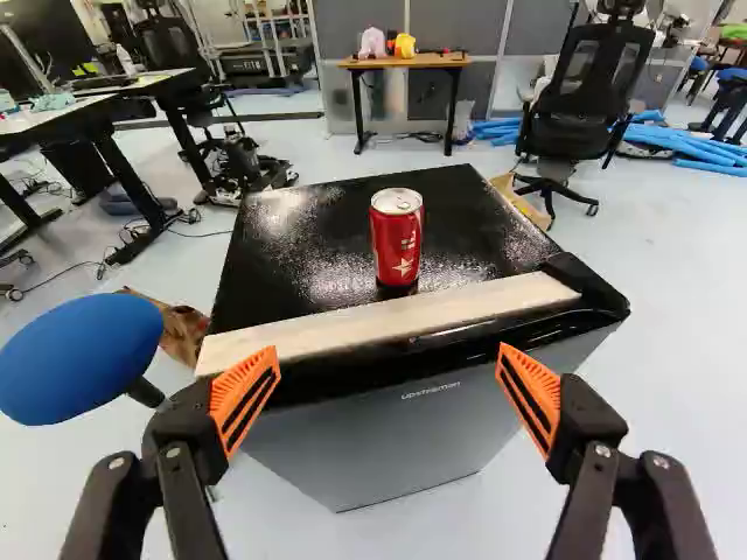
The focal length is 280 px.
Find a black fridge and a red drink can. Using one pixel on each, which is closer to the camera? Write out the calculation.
Black fridge: at (314, 250), depth: about 40.2 cm
Red drink can: at (397, 243), depth: about 30.0 cm
Comparison: 30.0 < 40.2
Answer: red drink can
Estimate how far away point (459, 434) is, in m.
0.485
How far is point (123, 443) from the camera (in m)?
0.979
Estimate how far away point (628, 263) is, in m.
1.540
